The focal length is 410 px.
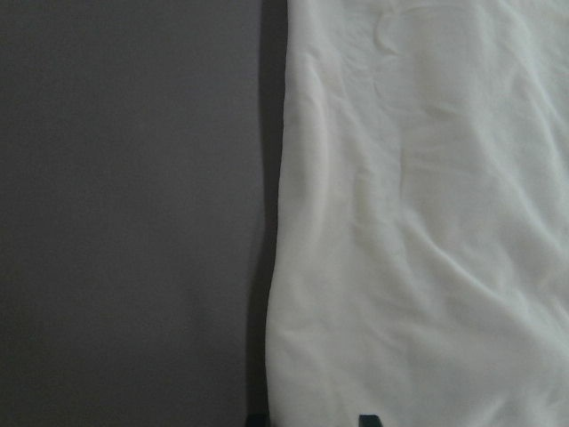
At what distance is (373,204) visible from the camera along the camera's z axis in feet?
0.626

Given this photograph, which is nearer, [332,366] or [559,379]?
[332,366]

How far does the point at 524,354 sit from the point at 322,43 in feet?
0.575

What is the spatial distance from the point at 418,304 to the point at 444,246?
0.029 metres

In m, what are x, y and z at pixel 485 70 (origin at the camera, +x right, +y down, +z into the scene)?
(0.106, -0.077, 0.218)

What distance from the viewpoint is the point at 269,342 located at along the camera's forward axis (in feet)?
0.549

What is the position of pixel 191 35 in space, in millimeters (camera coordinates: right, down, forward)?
(-42, -82, 188)

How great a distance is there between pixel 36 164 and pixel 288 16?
0.134 m

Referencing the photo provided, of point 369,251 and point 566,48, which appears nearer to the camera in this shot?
point 369,251

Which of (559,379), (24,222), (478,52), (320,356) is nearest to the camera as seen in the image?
(24,222)

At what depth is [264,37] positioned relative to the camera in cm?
20.0

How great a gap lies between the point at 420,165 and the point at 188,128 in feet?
0.361

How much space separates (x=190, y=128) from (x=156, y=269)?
61mm

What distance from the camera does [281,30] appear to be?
8.06 inches

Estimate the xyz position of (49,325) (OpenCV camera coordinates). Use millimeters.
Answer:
(-83, 39, 145)

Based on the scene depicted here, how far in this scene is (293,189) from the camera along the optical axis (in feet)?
0.611

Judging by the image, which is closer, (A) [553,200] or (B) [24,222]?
(B) [24,222]

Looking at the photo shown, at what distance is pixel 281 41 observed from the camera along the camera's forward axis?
0.667 feet

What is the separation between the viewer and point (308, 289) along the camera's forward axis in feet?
0.583

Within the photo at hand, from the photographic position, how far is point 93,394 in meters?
0.145

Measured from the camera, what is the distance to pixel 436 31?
218mm

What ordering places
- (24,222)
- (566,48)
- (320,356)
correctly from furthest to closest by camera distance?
1. (566,48)
2. (320,356)
3. (24,222)

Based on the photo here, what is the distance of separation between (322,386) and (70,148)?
0.139 metres
